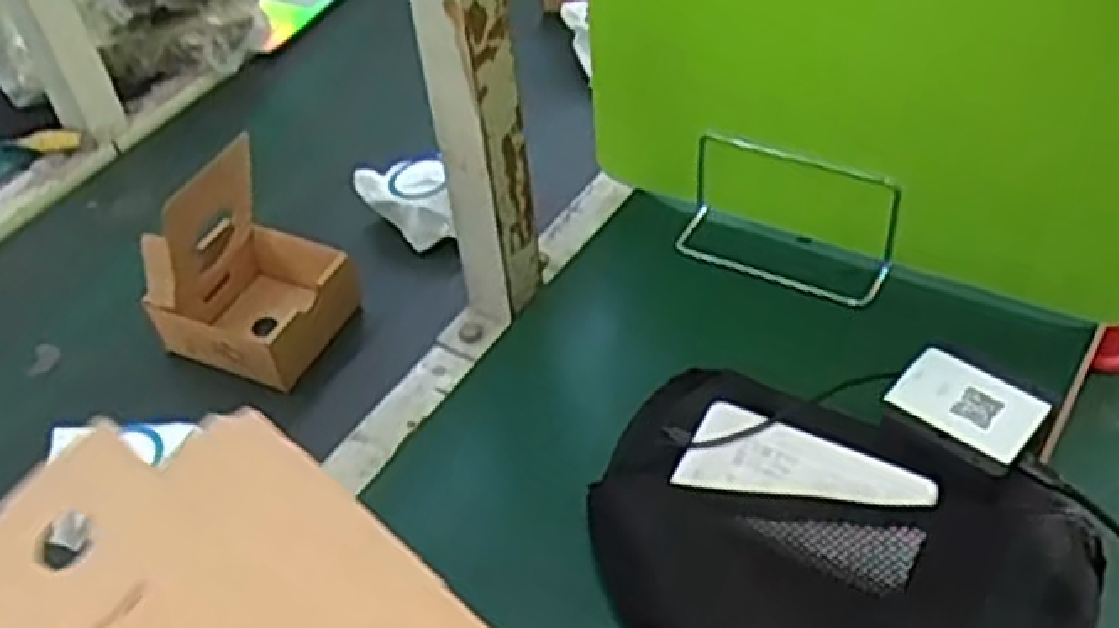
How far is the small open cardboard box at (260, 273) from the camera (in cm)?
79.7
